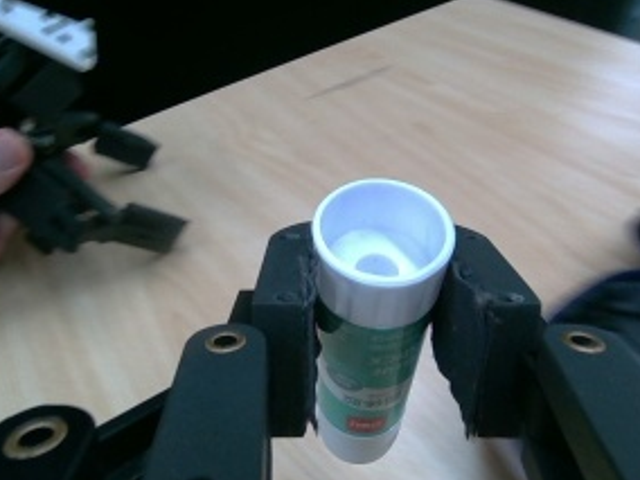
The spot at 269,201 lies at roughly 0.328 m from the camera.
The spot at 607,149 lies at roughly 0.334 m from the camera.
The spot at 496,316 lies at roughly 0.073 m from the camera.
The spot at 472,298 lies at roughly 0.077 m from the camera.
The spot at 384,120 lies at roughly 0.387 m from the camera.
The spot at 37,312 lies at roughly 0.281 m from the camera.
